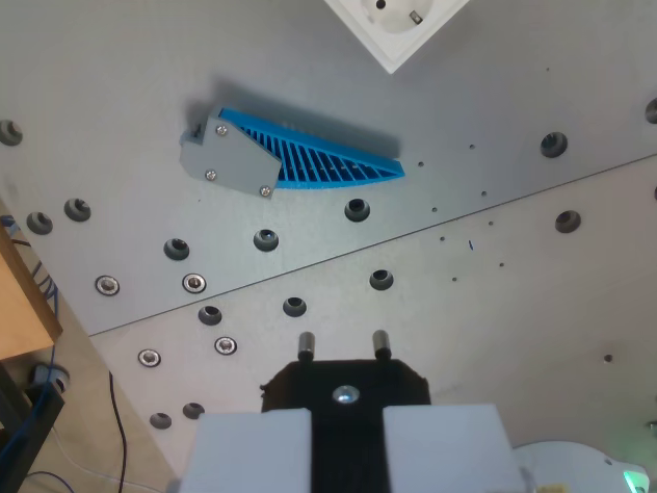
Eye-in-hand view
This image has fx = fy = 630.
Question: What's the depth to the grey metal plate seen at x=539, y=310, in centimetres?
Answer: about 49.2 cm

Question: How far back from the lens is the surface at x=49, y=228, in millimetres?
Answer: about 454 mm

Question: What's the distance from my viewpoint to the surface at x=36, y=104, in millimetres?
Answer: about 416 mm

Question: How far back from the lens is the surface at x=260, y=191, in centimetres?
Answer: about 40.0 cm

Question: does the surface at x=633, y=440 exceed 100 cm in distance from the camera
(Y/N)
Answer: N

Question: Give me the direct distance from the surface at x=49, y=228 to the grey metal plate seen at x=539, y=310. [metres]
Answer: about 0.370 m

